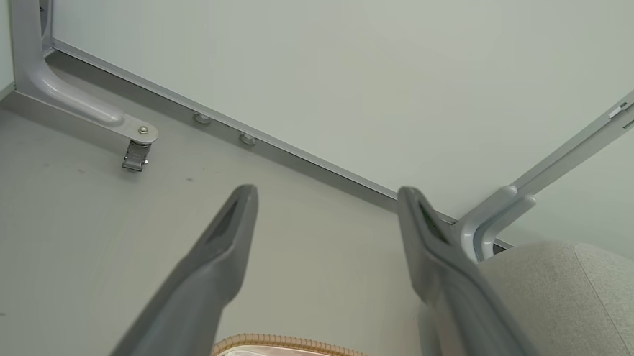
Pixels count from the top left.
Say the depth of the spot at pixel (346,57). It's about 64.3 cm away.
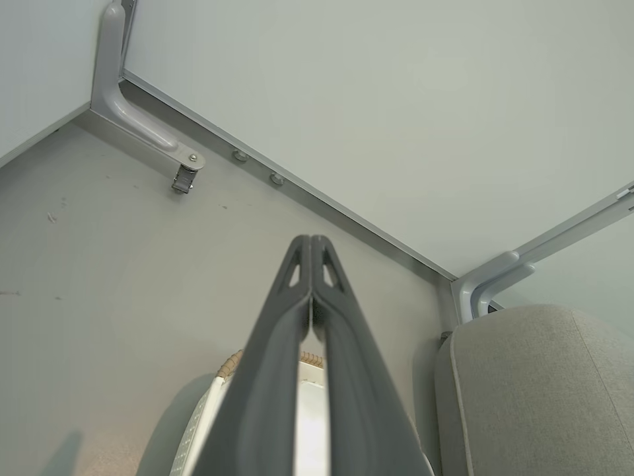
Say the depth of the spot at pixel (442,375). It's about 66.0 cm away.
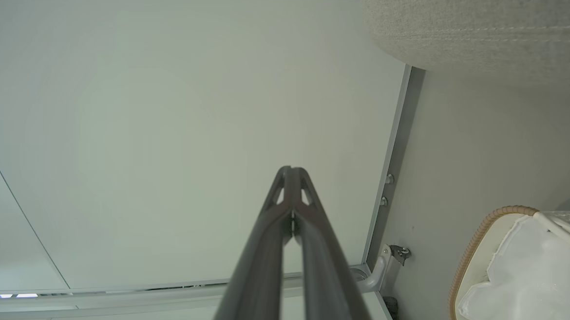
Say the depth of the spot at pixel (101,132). It's about 66.1 cm away.
